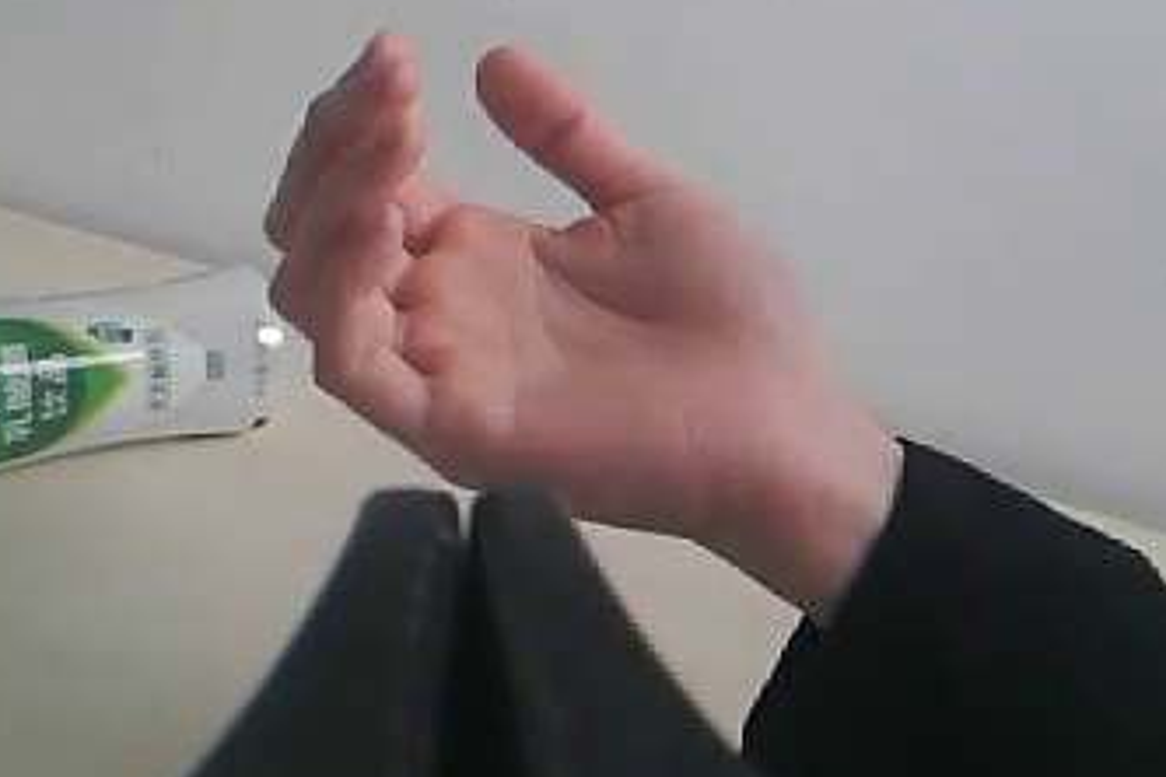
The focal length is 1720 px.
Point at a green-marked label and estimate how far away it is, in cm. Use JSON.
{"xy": [43, 379], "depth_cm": 62.3}
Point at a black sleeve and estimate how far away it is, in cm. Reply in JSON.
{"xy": [1160, 761], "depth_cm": 28.6}
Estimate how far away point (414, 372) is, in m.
0.342
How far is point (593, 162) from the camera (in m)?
0.369
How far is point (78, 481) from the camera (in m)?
0.637
